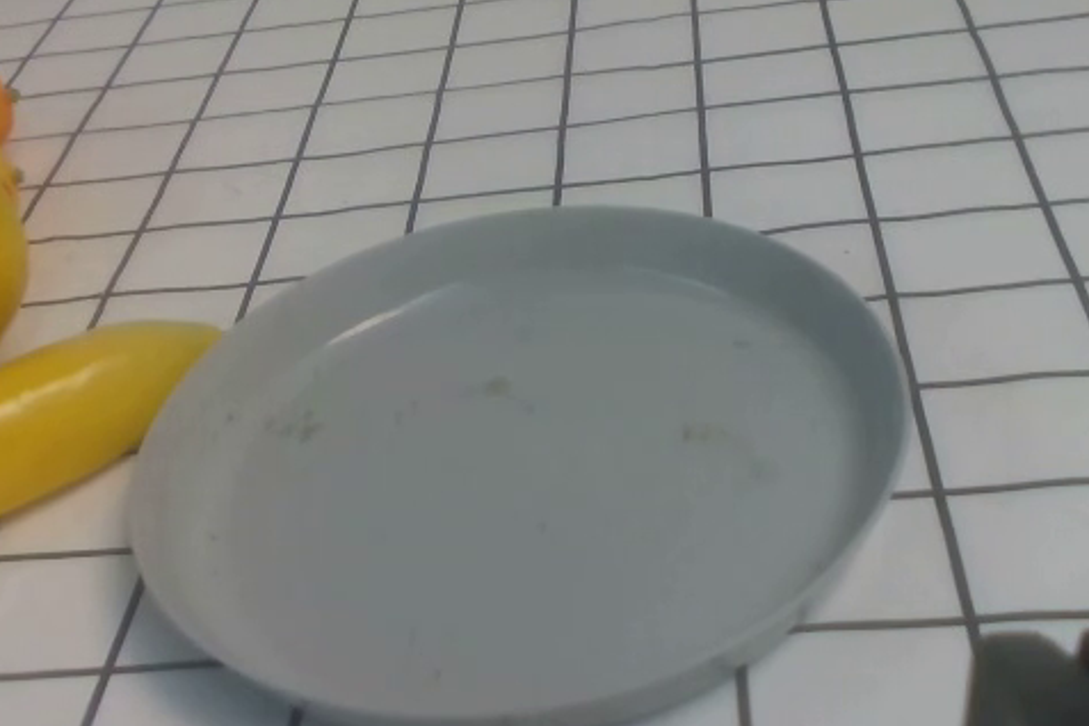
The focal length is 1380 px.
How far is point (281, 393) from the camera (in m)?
0.39
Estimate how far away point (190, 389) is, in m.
0.37
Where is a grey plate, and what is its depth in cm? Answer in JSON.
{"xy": [514, 469], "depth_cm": 35.8}
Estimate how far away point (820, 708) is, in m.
0.29
